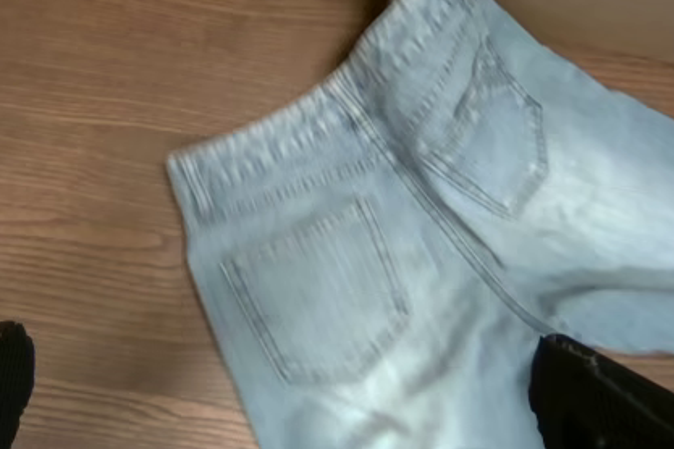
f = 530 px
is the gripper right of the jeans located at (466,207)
No.
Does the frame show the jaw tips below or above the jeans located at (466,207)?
Below.
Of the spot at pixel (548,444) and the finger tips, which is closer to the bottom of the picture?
The spot at pixel (548,444).
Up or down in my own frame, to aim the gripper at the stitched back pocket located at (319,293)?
Down.
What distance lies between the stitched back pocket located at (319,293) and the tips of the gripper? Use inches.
13.9 in.
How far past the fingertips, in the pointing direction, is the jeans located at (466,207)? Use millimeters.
337 mm.
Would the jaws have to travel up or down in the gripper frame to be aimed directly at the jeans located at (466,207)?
Down.
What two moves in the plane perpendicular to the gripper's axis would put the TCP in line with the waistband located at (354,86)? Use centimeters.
6.2 cm to the right, 7.3 cm down.
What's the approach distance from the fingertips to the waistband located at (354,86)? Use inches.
15.5 in.
